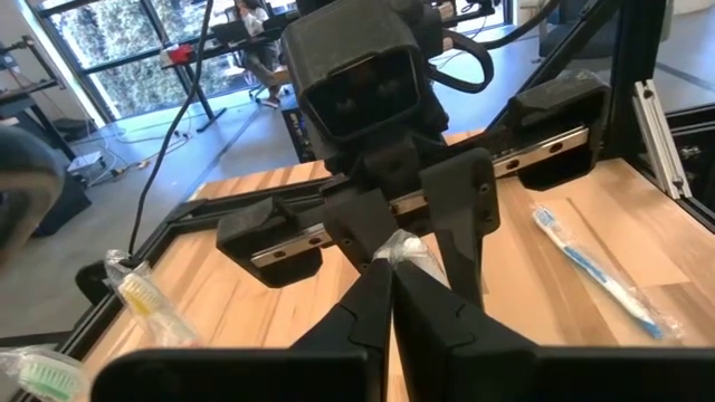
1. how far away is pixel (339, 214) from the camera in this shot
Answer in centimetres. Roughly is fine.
Its depth is about 15 cm.
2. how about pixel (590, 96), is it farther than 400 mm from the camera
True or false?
false
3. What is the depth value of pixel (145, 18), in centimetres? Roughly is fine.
Close to 410 cm.
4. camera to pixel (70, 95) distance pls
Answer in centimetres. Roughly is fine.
Estimated at 428 cm.
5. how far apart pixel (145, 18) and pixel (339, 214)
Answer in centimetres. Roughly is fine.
Estimated: 511 cm.
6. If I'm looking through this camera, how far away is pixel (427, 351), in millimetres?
The camera is 70 mm from pixel (427, 351).
